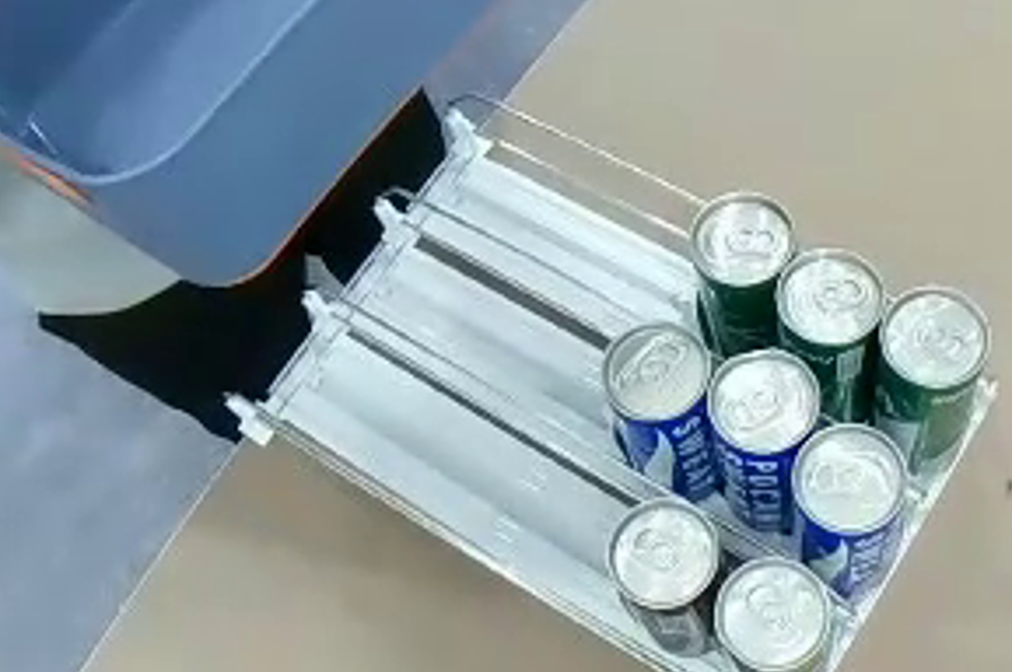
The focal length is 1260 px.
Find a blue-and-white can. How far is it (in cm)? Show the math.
Pixel: (660, 362)
Endpoints: (614, 419), (705, 411)
Size in the image = sqrt((705 - 614)^2 + (419 - 411)^2) = 91 px
Actual size ≈ 4.2 cm
Distance = focal length * actual size / size in the image = 1260 * 4.2 / 91 = 58.2 cm
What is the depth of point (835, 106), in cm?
78.8
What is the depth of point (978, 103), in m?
0.78
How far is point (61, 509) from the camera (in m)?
1.71
